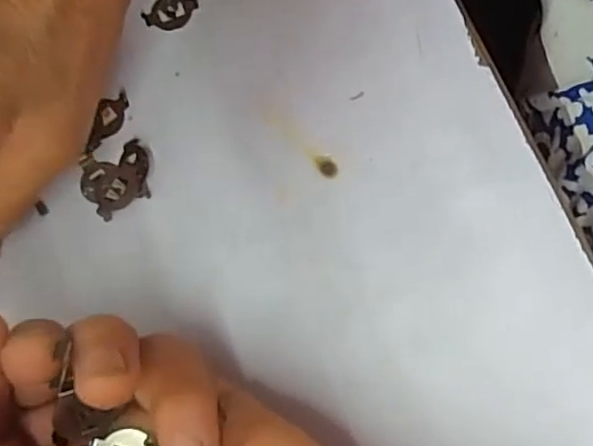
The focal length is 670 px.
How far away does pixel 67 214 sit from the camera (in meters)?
0.247

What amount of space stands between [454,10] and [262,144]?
94 mm

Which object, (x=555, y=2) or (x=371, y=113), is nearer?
(x=371, y=113)

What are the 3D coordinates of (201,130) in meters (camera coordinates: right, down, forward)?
(-0.036, -0.035, 0.252)

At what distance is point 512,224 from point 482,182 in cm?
1.8

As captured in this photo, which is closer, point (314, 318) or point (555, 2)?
point (314, 318)

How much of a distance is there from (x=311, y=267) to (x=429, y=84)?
0.084 m

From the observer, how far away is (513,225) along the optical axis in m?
0.240

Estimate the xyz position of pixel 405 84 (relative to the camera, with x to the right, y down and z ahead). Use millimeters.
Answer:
(42, -54, 255)

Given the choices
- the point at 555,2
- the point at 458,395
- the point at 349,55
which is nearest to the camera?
the point at 458,395

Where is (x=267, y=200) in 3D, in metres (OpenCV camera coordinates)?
(-0.011, -0.008, 0.245)

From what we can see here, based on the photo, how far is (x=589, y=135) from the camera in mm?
270

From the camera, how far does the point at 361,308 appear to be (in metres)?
0.238

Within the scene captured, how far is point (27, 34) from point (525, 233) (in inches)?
6.95

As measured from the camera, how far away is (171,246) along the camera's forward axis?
24.3cm

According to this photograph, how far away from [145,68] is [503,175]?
143mm

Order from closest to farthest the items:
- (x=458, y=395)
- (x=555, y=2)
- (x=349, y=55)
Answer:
(x=458, y=395) < (x=349, y=55) < (x=555, y=2)

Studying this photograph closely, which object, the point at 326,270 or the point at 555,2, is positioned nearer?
the point at 326,270

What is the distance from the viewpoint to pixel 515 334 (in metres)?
0.236

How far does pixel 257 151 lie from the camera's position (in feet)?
0.818

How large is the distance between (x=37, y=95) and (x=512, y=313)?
17.3cm

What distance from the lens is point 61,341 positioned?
6.81 inches

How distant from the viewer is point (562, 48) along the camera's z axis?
11.16 inches
